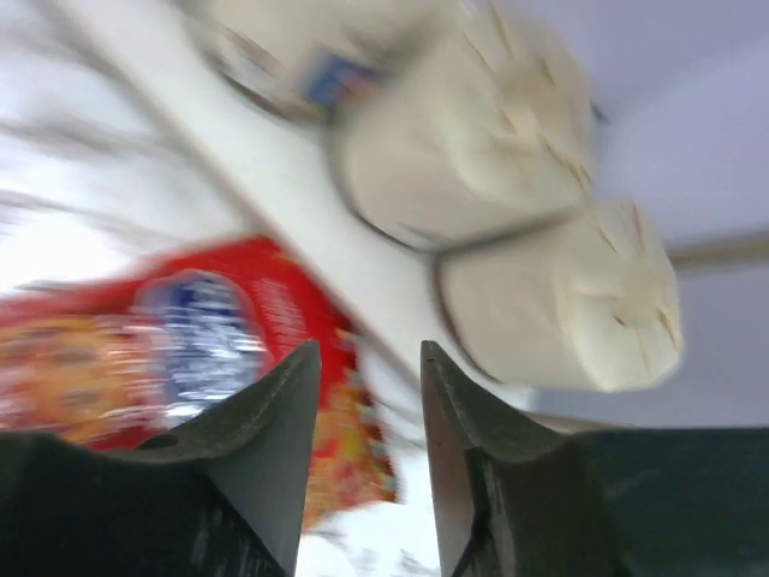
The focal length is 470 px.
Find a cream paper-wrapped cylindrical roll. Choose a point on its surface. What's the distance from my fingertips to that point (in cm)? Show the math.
Where the fingertips would meet: pixel (368, 353), depth: about 14.9 cm
Cream paper-wrapped cylindrical roll: pixel (567, 305), depth: about 24.2 cm
Forward = object depth - fingertip depth = 24.2 - 14.9 = 9.3 cm
Right of the fingertips: about 9.9 cm
Down from the fingertips: about -1.2 cm
Distance = sqrt(forward^2 + right^2 + down^2) = sqrt(9.3^2 + 9.9^2 + (-1.2)^2) = 13.6 cm
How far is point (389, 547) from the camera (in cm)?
36.8
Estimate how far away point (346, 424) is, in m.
0.319
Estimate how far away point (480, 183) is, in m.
0.214
